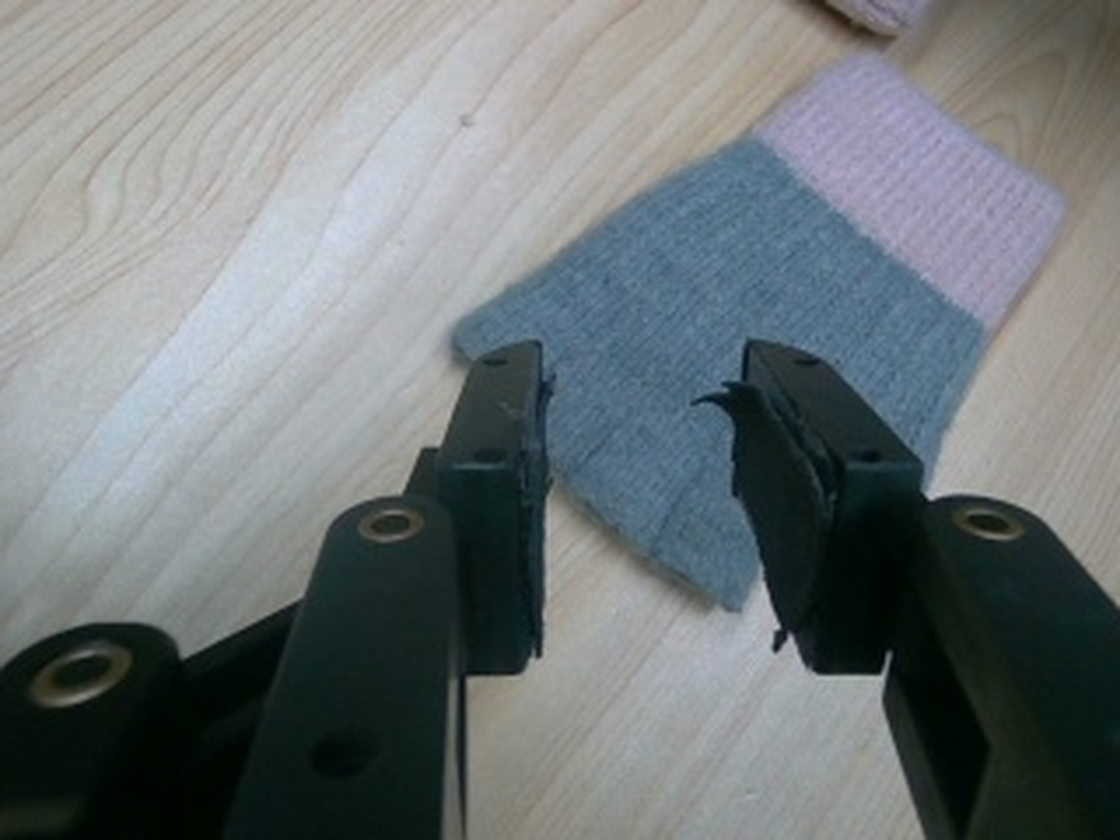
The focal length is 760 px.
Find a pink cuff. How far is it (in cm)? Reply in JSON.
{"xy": [953, 208], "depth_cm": 21.5}
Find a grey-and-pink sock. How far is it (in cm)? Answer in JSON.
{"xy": [845, 239], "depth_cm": 20.8}
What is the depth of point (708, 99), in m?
0.22
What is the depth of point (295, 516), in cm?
16.8
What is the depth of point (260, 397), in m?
0.17
